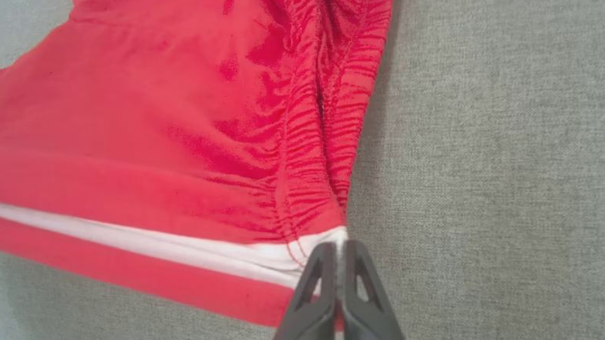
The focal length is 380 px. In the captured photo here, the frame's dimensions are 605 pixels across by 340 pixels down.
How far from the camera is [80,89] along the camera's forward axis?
0.235 metres

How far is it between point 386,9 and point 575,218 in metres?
0.118

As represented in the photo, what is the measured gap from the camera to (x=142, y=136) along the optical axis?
0.199 meters

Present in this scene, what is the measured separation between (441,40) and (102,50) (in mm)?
193

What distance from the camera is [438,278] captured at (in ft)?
0.454

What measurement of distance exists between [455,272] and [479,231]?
18 mm

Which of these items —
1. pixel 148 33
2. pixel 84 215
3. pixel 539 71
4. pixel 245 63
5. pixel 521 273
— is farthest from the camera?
pixel 148 33

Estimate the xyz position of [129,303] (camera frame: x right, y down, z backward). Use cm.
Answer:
(-9.3, 7.2, -20.5)

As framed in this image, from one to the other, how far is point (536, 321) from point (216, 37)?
0.661 feet

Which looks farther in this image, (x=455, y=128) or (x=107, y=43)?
(x=107, y=43)

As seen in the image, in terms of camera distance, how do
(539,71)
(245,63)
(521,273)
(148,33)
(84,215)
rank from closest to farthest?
(521,273), (539,71), (84,215), (245,63), (148,33)

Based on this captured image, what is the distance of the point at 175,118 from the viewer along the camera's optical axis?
0.655 ft

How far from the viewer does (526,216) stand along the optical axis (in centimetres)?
13.1

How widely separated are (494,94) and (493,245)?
0.202ft

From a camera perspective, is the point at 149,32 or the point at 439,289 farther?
the point at 149,32

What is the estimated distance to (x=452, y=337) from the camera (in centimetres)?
13.0

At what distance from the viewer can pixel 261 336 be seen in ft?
0.539

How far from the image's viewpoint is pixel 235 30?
0.208m

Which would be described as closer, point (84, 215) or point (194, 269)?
point (194, 269)

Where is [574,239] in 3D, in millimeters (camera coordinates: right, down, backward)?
(97, 23, -122)

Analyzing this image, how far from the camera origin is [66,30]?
27.6cm

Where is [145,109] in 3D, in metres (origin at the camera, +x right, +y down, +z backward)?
(-0.078, -0.029, -0.210)

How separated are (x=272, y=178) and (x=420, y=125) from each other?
66 millimetres
